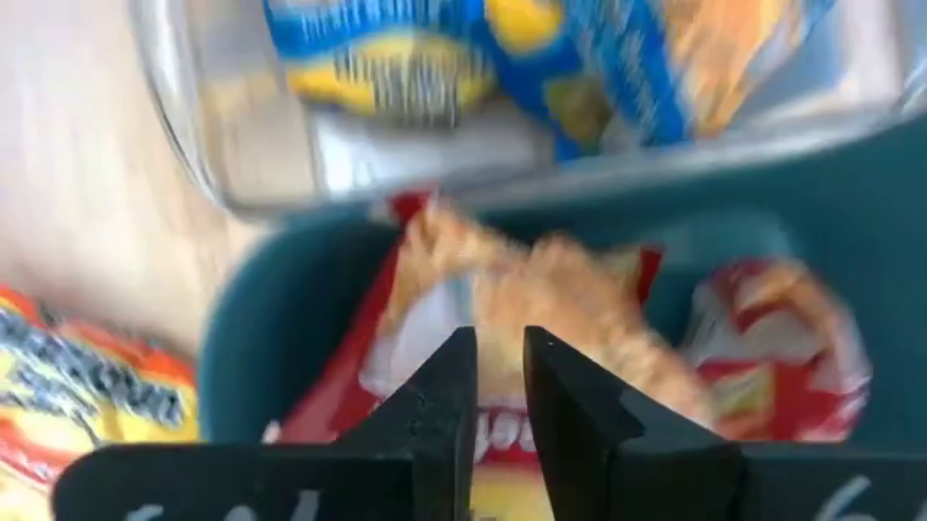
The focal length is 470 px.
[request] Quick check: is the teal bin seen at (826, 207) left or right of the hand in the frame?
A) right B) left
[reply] A)
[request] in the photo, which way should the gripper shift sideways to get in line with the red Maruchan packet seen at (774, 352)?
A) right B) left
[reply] A)
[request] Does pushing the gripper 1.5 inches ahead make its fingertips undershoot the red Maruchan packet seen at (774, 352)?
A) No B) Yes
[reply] B)
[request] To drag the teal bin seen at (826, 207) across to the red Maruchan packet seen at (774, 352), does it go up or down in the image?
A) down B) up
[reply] A)
